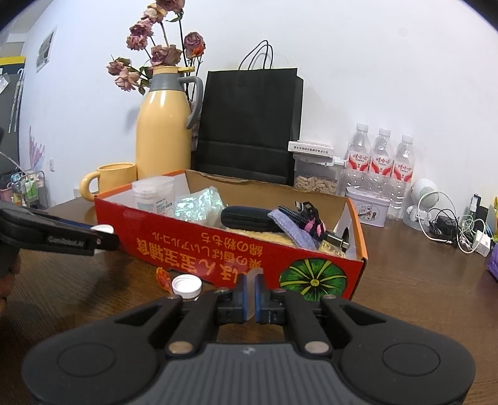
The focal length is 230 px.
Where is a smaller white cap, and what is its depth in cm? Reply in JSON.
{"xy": [187, 284], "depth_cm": 21.9}
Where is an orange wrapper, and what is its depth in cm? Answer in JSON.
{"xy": [162, 278], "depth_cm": 22.0}
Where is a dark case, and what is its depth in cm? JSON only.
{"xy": [249, 218], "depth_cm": 24.0}
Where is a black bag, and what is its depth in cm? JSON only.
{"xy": [249, 124], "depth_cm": 52.1}
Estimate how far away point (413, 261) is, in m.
0.324
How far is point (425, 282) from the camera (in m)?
0.263
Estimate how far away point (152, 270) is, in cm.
24.7
